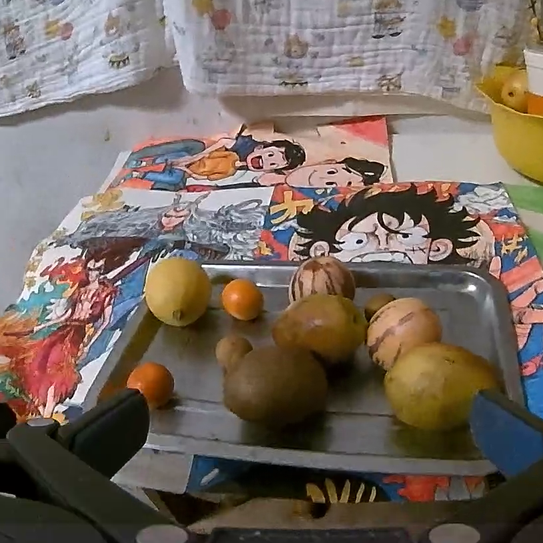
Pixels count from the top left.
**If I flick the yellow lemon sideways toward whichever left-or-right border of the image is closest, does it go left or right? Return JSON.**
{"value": "left"}

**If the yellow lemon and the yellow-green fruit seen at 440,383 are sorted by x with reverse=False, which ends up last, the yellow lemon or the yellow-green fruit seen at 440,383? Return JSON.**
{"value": "the yellow-green fruit"}

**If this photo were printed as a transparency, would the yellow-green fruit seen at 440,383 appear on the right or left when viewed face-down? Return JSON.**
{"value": "left"}

